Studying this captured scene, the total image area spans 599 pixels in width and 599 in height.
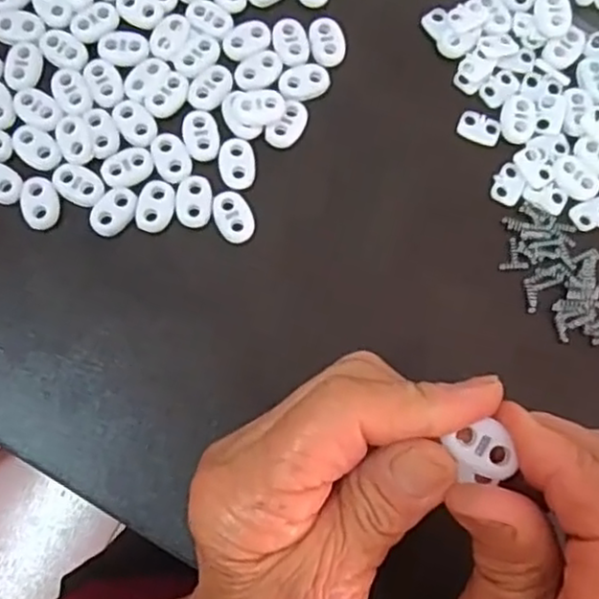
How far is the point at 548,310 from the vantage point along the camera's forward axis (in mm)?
299

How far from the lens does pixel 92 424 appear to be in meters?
0.273

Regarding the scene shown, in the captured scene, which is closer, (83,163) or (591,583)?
(591,583)

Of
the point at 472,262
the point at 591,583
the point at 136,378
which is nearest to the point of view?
the point at 591,583

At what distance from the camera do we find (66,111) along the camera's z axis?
0.297 meters

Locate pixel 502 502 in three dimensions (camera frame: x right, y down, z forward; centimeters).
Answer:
(5.3, 5.3, 18.5)

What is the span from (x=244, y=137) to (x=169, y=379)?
110mm

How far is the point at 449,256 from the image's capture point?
1.002 ft

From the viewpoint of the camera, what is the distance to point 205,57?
1.014ft

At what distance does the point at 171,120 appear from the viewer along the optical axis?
0.303 meters

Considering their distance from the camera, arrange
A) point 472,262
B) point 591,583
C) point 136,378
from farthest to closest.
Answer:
1. point 472,262
2. point 136,378
3. point 591,583

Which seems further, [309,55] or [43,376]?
[309,55]

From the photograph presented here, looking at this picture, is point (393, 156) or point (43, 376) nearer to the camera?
point (43, 376)

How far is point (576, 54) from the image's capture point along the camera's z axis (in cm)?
32.4

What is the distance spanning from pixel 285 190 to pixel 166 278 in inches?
2.54

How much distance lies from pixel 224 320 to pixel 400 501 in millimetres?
121

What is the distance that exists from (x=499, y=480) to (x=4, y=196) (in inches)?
8.75

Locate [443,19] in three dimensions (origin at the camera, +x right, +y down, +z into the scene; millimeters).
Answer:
(65, -128, 322)

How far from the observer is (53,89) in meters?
0.299

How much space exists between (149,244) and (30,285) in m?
0.052

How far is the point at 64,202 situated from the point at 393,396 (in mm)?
175

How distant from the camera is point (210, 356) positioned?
28.5 cm

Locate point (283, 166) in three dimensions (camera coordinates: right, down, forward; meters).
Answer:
(-0.007, -0.058, 0.305)
